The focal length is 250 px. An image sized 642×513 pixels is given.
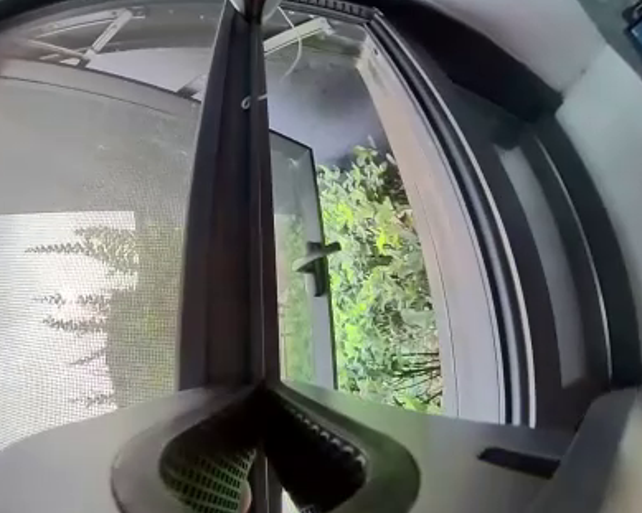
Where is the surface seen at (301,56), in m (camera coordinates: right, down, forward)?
(-0.023, -0.404, 0.430)

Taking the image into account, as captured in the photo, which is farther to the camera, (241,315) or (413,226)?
(413,226)

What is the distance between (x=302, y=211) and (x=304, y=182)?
3.35 inches

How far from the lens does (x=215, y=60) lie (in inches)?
5.85

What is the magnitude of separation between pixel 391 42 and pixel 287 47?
20.1 cm

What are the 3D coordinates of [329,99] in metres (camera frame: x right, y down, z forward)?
(0.035, -0.414, 0.609)

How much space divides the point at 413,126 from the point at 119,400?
55.3 cm

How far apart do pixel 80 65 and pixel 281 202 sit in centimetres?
51.7

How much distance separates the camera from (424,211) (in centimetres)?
33.7

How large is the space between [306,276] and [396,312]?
0.200 metres

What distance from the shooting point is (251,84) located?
149 mm

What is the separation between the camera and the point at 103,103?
33.1cm

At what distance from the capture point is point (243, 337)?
109 mm

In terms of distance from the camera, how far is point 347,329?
65.5 cm

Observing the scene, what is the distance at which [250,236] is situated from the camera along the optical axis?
12.0 centimetres

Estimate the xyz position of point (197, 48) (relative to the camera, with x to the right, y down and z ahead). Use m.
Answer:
(-0.214, -0.401, 0.354)

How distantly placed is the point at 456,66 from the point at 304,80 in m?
0.359

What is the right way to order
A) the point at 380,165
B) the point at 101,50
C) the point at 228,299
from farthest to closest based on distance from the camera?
the point at 380,165, the point at 101,50, the point at 228,299

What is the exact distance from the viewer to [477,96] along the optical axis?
1.825ft

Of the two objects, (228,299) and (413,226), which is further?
(413,226)

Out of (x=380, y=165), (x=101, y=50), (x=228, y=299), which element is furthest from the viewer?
(x=380, y=165)

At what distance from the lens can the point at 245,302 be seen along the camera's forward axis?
11.3 centimetres
